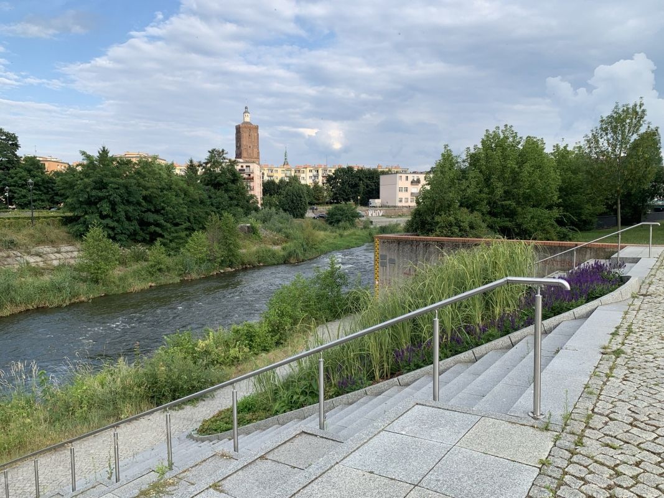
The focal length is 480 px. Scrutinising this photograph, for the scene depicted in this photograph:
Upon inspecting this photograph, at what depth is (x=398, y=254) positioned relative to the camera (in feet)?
52.5

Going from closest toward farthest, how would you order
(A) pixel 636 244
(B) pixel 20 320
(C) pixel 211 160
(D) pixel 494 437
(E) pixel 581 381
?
(D) pixel 494 437, (E) pixel 581 381, (A) pixel 636 244, (B) pixel 20 320, (C) pixel 211 160

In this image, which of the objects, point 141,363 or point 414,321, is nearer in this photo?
point 414,321

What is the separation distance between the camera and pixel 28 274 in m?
27.3

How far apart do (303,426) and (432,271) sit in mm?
4471

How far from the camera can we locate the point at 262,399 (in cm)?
691

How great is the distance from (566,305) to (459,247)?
685 cm

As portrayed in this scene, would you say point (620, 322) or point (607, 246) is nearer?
point (620, 322)

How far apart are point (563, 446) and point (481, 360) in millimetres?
2651

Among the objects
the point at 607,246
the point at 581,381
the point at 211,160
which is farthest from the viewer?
the point at 211,160

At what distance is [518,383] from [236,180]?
50.8m

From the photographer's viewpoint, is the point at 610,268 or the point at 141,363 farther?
the point at 141,363

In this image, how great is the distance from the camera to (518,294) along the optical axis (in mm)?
7176

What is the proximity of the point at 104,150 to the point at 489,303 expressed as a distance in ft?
119

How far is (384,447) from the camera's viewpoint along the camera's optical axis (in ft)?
11.0

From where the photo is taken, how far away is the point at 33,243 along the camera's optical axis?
1224 inches

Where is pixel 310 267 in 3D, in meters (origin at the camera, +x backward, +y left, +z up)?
(-36.28, 1.58, -1.42)

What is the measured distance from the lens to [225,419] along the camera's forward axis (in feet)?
24.1

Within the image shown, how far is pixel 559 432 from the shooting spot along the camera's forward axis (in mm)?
3395

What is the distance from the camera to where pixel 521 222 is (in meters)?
22.2

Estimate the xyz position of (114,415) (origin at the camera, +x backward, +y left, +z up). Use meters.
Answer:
(-9.19, 4.12, -3.16)

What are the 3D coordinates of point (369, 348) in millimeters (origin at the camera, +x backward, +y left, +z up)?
(-6258, -482, -1290)

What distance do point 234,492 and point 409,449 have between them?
1191mm
